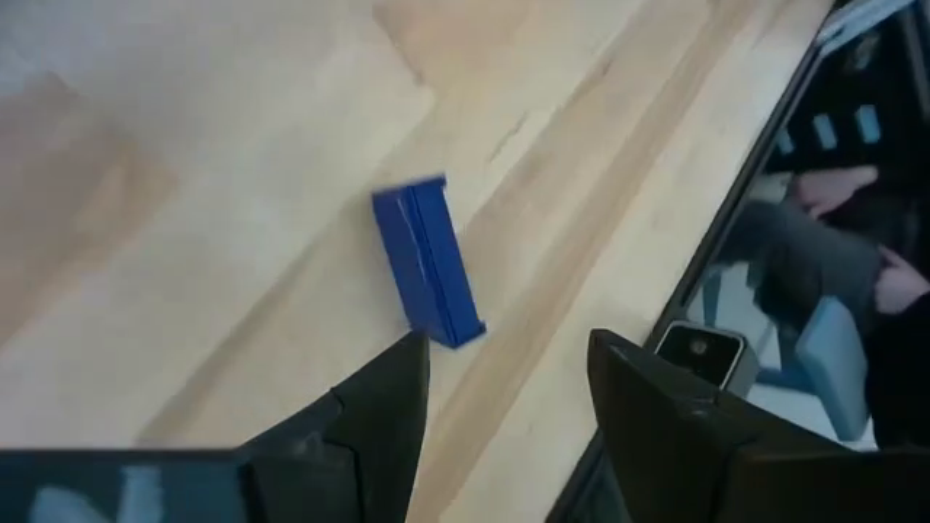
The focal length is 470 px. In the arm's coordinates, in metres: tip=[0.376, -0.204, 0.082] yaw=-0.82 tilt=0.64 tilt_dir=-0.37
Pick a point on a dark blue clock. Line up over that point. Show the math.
Dark blue clock: at (426, 262)
Going straight down, the gripper lands at: (364, 298)
Gap right in the picture ≈ 0.011 m
Gap up in the picture ≈ 0.015 m
Picture right, in the arm's axes = (cos(yaw), sin(yaw)) = (cos(-0.82), sin(-0.82)) = (0.682, -0.731)
Picture up, in the arm's axes = (-sin(yaw), cos(yaw)) = (0.731, 0.682)
Move = gap right × picture right + gap up × picture up = 0.011 × (0.682, -0.731) + 0.015 × (0.731, 0.682) = (0.018, 0.002) m
Target = tip + move = (0.376, -0.204) + (0.018, 0.002) = (0.394, -0.202) m
Distance to move = √(0.018² + 0.002²) = 0.018 m
Already lined up (within 0.02 m)? 0.018 < 0.02, so yes
